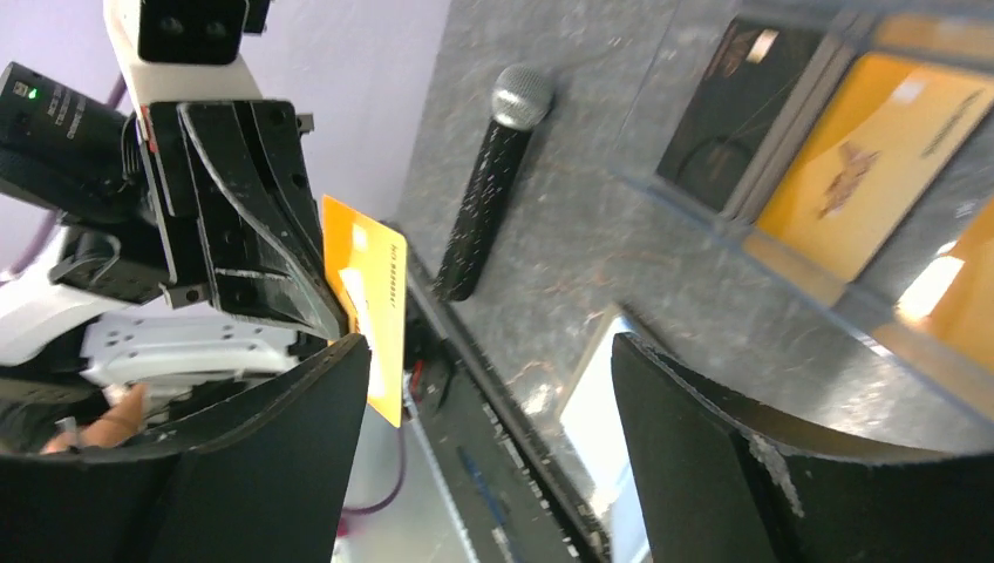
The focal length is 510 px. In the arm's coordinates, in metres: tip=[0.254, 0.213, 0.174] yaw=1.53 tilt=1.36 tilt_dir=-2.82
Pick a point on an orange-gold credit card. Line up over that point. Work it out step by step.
Orange-gold credit card: pixel (905, 110)
Spot straight below the gripper: (796, 369)
Error right in the picture ≈ 0.063 m
Error up in the picture ≈ 0.098 m
Picture right, in the arm's axes = (cos(yaw), sin(yaw)) = (cos(1.53), sin(1.53)) = (0.041, 0.999)
Picture up, in the arm's axes = (-sin(yaw), cos(yaw)) = (-0.999, 0.041)
Move = error right × picture right + error up × picture up = 0.063 × (0.041, 0.999) + 0.098 × (-0.999, 0.041) = (-0.095, 0.067) m
Target = tip + move = (0.254, 0.213) + (-0.095, 0.067) = (0.159, 0.280) m
Distance to move = √((-0.095)² + 0.067²) = 0.116 m
Lined up before moving (within 0.02 m)? 0.116 ≥ 0.02, so no
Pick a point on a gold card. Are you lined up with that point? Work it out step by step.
Gold card: pixel (363, 245)
Spot straight below the gripper: (796, 369)
Error right in the picture ≈ -0.038 m
Error up in the picture ≈ 0.037 m
Picture right, in the arm's axes = (cos(yaw), sin(yaw)) = (cos(1.53), sin(1.53)) = (0.041, 0.999)
Picture up, in the arm's axes = (-sin(yaw), cos(yaw)) = (-0.999, 0.041)
Move = error right × picture right + error up × picture up = -0.038 × (0.041, 0.999) + 0.037 × (-0.999, 0.041) = (-0.039, -0.036) m
Target = tip + move = (0.254, 0.213) + (-0.039, -0.036) = (0.215, 0.177) m
Distance to move = √((-0.039)² + (-0.036)²) = 0.053 m
Lined up (within 0.02 m)? 0.053 ≥ 0.02, so no
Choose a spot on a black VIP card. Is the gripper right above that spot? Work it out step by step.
Black VIP card: pixel (764, 53)
Spot straight below the gripper: (796, 369)
Error right in the picture ≈ 0.013 m (as if seen from straight overhead; perspective puts the point's pixel left of the landing spot)
Error up in the picture ≈ 0.163 m
Picture right, in the arm's axes = (cos(yaw), sin(yaw)) = (cos(1.53), sin(1.53)) = (0.041, 0.999)
Picture up, in the arm's axes = (-sin(yaw), cos(yaw)) = (-0.999, 0.041)
Move = error right × picture right + error up × picture up = 0.013 × (0.041, 0.999) + 0.163 × (-0.999, 0.041) = (-0.162, 0.020) m
Target = tip + move = (0.254, 0.213) + (-0.162, 0.020) = (0.092, 0.233) m
Distance to move = √((-0.162)² + 0.020²) = 0.163 m
Lined up (within 0.02 m)? 0.163 ≥ 0.02, so no
